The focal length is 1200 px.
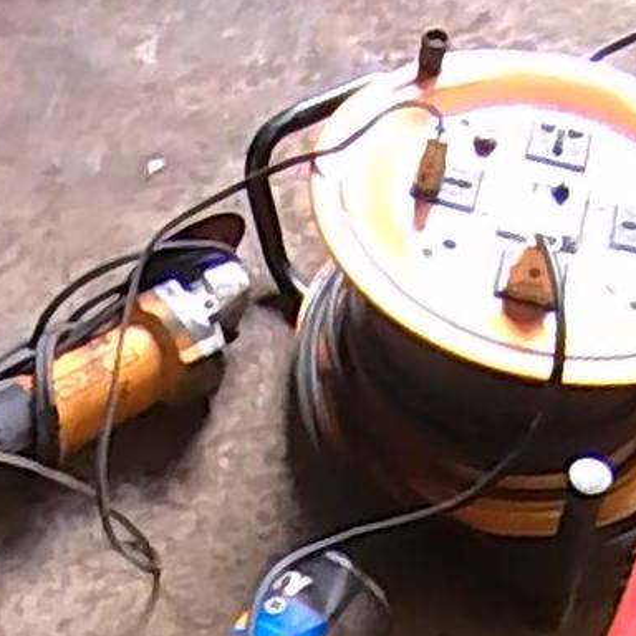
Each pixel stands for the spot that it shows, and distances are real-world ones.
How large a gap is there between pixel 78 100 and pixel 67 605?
48.7 cm

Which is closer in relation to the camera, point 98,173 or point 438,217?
point 438,217

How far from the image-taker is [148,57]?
1.124 metres

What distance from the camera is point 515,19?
1207 millimetres

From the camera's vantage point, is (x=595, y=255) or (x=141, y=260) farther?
(x=141, y=260)

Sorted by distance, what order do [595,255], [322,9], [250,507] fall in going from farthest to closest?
[322,9] → [250,507] → [595,255]

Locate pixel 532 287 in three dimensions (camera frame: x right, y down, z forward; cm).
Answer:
(12.2, -1.7, 67.8)

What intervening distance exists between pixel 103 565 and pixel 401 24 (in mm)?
642

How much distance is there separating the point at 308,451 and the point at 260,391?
59 millimetres

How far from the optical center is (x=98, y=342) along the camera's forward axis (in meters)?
0.786

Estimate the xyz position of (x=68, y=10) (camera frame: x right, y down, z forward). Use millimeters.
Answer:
(-237, -292, 1146)

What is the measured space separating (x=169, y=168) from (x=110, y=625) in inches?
15.66

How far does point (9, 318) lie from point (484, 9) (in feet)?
1.947

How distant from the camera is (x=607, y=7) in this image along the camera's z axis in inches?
48.30

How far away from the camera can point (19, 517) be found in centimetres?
76.6

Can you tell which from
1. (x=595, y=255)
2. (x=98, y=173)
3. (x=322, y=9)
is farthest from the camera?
(x=322, y=9)

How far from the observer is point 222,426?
83.0 centimetres

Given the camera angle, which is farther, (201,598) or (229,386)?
(229,386)

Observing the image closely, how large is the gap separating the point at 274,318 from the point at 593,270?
0.281m

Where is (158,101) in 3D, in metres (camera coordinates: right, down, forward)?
(-0.141, -0.192, 1.065)

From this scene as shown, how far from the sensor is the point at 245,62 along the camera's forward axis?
1.113 m

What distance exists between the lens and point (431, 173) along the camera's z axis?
0.736m

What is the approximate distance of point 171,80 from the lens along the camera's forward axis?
1095 mm
